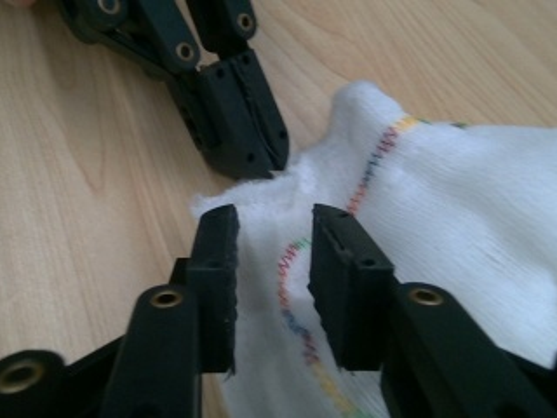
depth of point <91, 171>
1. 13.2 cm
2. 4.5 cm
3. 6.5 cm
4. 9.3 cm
1
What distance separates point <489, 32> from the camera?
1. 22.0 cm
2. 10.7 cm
1
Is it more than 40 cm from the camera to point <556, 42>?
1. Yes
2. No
2
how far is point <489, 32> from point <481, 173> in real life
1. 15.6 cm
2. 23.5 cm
1
